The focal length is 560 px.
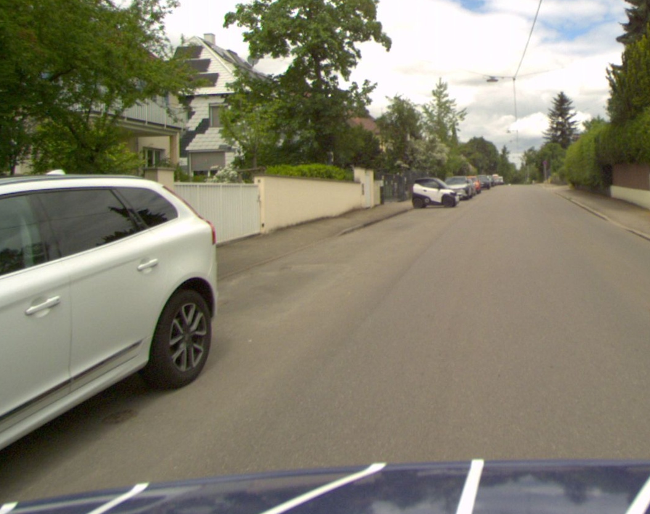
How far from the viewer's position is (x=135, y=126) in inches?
908

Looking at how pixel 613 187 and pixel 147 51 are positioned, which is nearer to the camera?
pixel 147 51

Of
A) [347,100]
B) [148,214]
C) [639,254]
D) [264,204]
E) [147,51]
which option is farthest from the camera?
[347,100]

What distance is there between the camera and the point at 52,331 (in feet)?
12.2

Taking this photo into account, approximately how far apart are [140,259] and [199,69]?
35.7 m

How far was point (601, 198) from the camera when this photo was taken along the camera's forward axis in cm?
2675

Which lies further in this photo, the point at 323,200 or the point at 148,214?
the point at 323,200

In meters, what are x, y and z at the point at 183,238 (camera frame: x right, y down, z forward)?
(-1.11, -0.19, 5.30)

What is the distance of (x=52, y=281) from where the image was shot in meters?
3.97

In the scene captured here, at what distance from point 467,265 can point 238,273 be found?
424 cm

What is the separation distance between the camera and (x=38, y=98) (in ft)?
27.9

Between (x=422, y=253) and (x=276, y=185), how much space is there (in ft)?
20.7

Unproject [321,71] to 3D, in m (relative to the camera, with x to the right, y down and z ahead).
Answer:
(-0.01, -8.45, 25.77)

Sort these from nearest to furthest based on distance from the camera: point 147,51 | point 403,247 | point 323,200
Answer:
point 147,51 < point 403,247 < point 323,200

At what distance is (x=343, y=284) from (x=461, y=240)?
5555mm

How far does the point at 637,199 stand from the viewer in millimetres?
20230

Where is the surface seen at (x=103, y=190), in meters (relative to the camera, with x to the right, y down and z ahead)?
(-3.87, -1.33, 11.84)

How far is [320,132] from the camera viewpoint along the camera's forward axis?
25.5 m

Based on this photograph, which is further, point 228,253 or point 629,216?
point 629,216

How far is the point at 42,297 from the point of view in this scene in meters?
3.76

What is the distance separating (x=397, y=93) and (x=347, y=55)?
22.8m

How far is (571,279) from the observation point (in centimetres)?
827

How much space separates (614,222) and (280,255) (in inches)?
411
